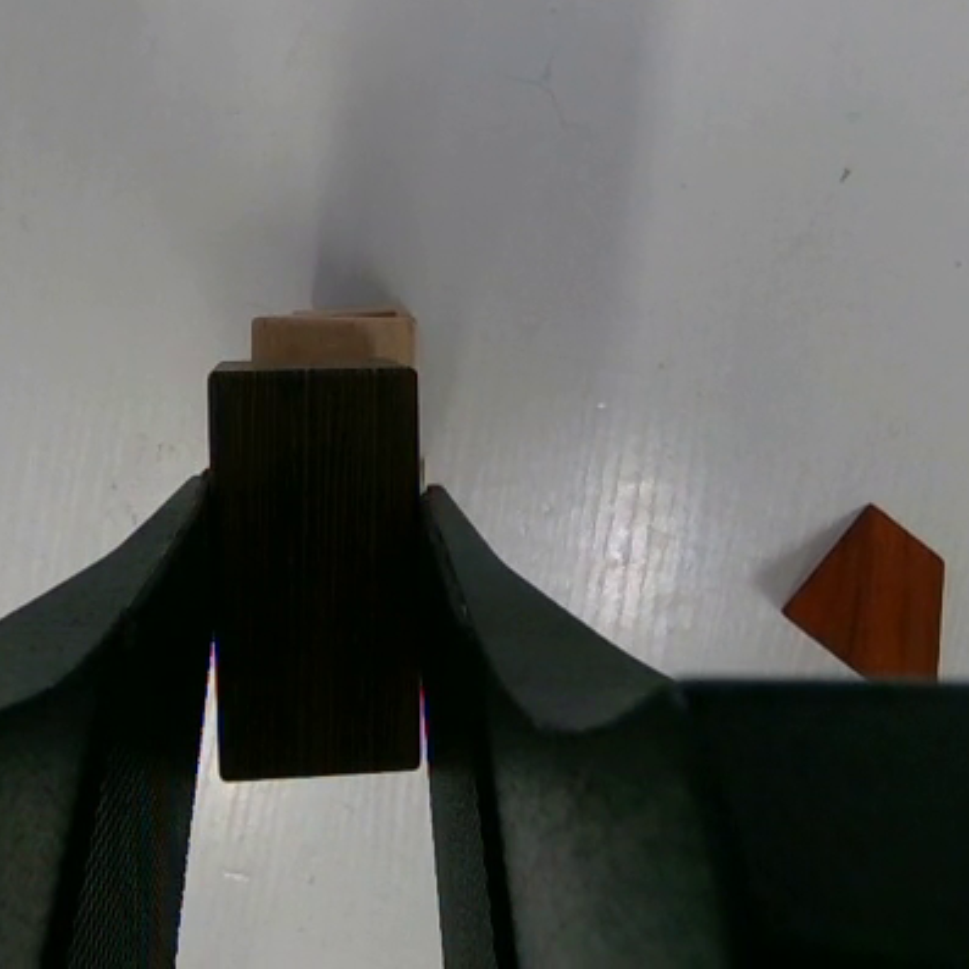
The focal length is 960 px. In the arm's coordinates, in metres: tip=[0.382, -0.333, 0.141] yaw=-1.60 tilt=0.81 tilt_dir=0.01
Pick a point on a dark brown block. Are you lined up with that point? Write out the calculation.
Dark brown block: at (316, 445)
Where the gripper would land, going straight down: (319, 502)
Gap right in the picture ≈ 0.001 m
Gap up in the picture ≈ 0.011 m
Picture right, in the arm's axes = (cos(yaw), sin(yaw)) = (cos(-1.60), sin(-1.60)) = (-0.029, -1.000)
Picture up, in the arm's axes = (-sin(yaw), cos(yaw)) = (1.000, -0.029)
Move = gap right × picture right + gap up × picture up = 0.001 × (-0.029, -1.000) + 0.011 × (1.000, -0.029) = (0.011, -0.001) m
Goal = tip + move = (0.382, -0.333) + (0.011, -0.001) = (0.393, -0.334) m
Length of the move = √(0.011² + (-0.001)²) = 0.011 m
Lined up (within 0.02 m)? 0.011 < 0.02, so yes
